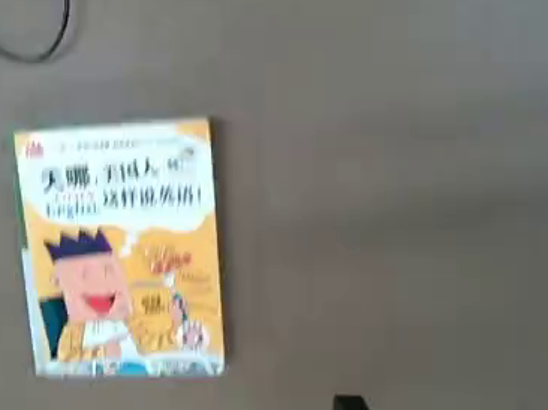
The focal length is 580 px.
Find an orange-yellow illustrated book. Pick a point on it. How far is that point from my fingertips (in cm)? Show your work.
Where the fingertips would meet: at (165, 403), depth ≈ 15.6 cm
Orange-yellow illustrated book: at (120, 247), depth ≈ 52.8 cm
Forward = object depth - fingertip depth = 52.8 - 15.6 = 37.2 cm
Right of the fingertips ≈ -6.0 cm
Down from the fingertips ≈ -2.1 cm
Total distance = √(forward² + right² + down²) = √(37.2² + (-6.0)² + (-2.1)²) = 37.7 cm
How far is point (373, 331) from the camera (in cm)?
55.4
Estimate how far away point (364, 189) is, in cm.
52.8
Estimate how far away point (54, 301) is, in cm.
54.8
